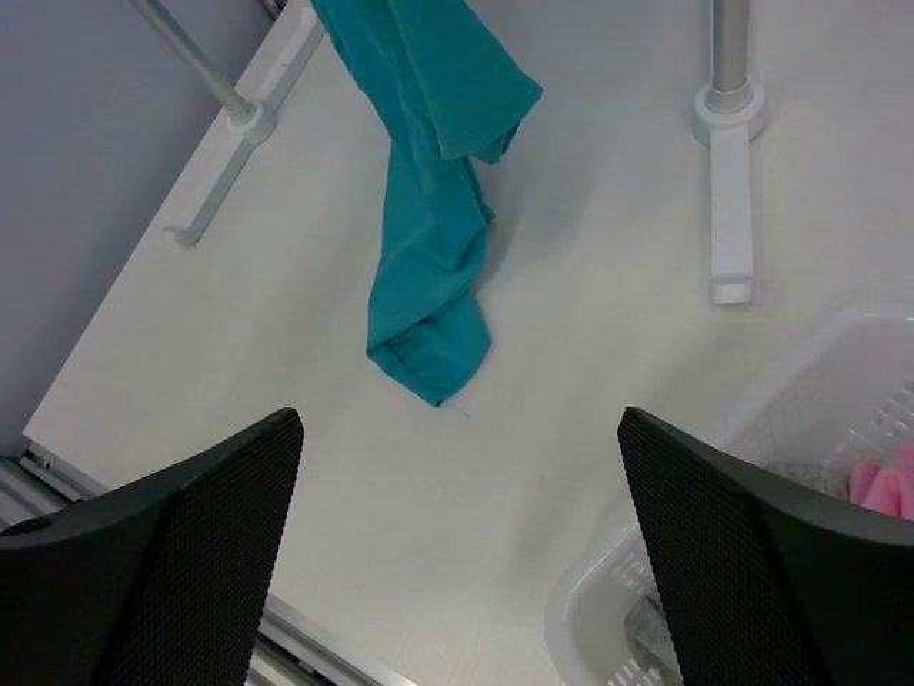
Query: On which side, left or right, of the fingers is the basket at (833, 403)?
Result: right
Query: Project the fingertip-to-cloth at (446, 89) vector onto the approach axis: how long is it? Use m.
Result: about 0.212 metres
Query: What is the remaining forward travel for the fingers to reach the basket? Use m.
Result: about 0.102 metres
